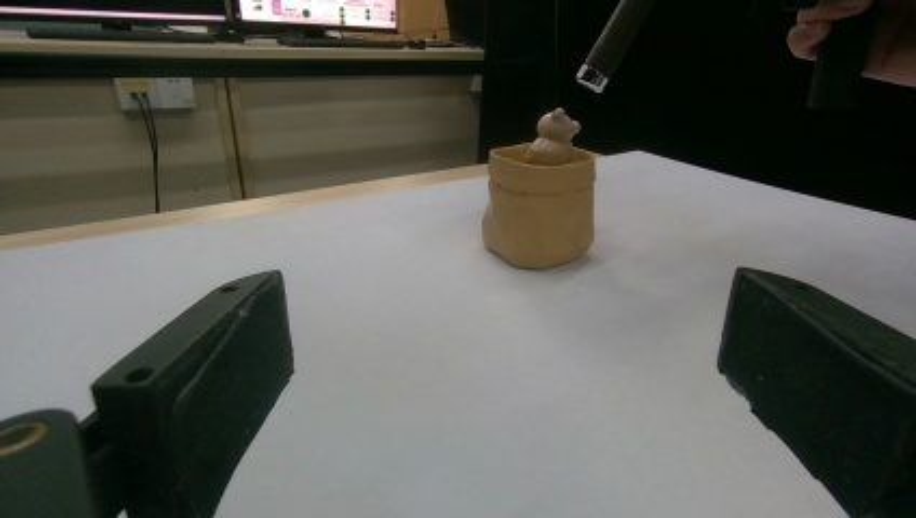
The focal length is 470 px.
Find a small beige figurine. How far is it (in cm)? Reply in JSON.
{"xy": [558, 128], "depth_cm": 34.4}
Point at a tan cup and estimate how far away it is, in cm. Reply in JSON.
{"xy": [539, 219], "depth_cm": 32.1}
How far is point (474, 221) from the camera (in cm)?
41.9
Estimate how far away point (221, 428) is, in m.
0.070
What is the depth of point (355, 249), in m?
0.357
